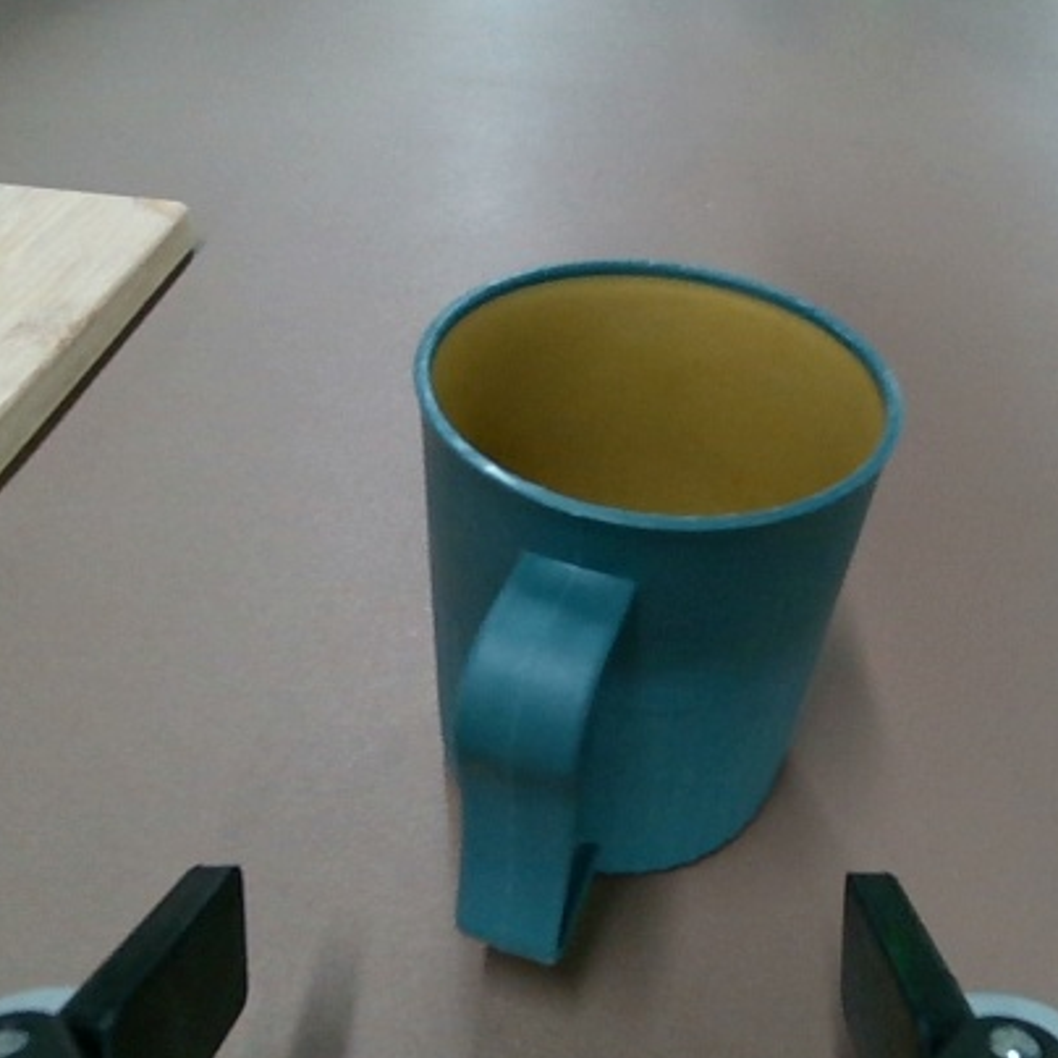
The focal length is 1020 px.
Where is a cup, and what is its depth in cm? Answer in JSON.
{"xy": [661, 441], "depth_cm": 21.3}
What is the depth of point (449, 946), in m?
0.186
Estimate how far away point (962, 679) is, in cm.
25.2
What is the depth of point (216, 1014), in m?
0.139
